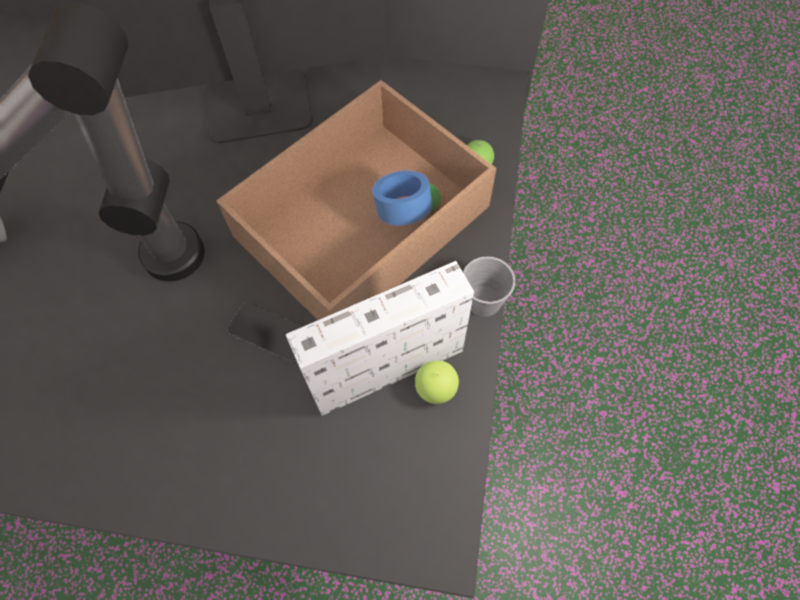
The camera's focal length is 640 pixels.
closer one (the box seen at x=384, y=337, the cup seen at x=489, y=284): The box.
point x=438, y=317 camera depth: 0.9m.
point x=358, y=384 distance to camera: 1.0m.
